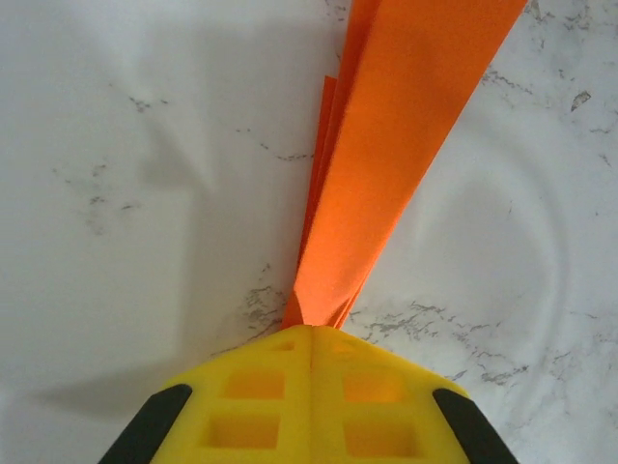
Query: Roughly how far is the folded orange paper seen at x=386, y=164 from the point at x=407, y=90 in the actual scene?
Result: 20 millimetres.
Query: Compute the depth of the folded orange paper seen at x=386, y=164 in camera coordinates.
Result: 97 millimetres.
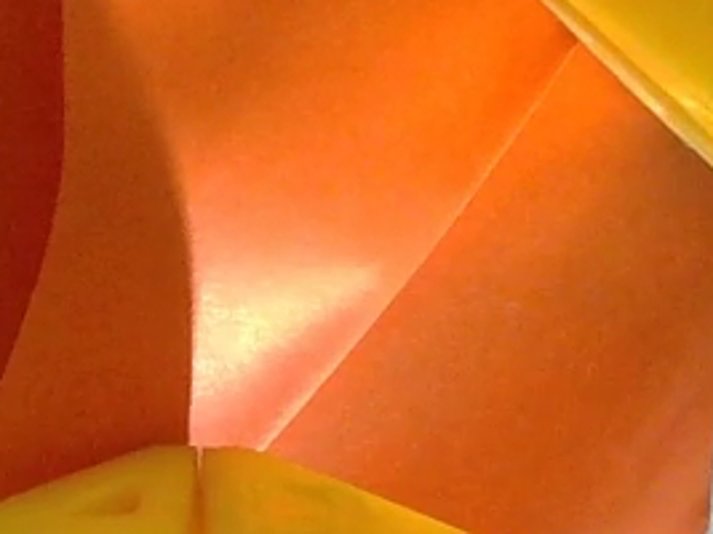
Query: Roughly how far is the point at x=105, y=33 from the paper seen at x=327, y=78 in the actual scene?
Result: 21 millimetres.
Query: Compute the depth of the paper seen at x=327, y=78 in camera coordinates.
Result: 86 millimetres.
